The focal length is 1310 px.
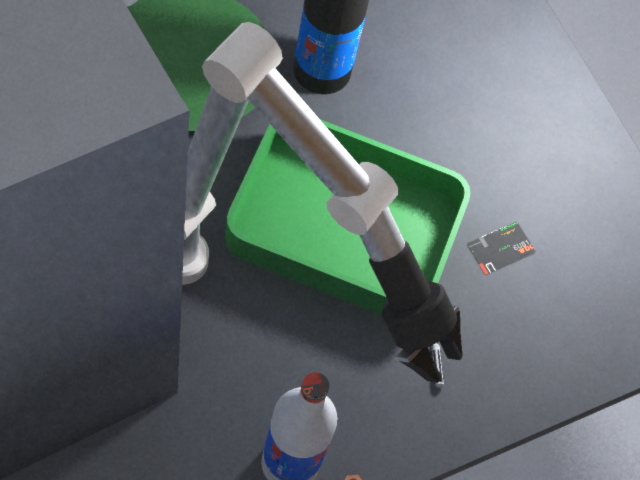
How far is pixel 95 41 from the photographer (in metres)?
1.099

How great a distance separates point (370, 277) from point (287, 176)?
19.3cm

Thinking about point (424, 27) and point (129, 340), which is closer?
point (129, 340)

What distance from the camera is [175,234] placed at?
128.0cm

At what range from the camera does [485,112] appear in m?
1.963

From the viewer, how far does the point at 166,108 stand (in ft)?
3.537

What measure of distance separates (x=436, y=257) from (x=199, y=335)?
1.161ft

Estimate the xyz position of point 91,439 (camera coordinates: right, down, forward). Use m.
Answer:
(-0.294, 0.257, 1.679)

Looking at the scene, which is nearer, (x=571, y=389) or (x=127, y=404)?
(x=127, y=404)

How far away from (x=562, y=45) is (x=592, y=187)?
250mm

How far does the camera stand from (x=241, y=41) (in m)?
1.267

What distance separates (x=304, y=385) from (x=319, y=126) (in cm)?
28.8

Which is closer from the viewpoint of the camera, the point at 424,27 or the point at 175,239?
the point at 175,239

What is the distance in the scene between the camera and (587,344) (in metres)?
1.816

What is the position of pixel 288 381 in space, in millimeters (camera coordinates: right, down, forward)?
(-42, 189, 1743)

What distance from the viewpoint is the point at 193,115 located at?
6.206 feet

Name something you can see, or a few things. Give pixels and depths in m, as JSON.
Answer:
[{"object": "card", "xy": [501, 248], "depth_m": 1.865}, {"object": "bin", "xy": [313, 244], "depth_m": 1.832}]

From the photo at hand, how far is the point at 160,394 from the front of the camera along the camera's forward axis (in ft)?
5.535
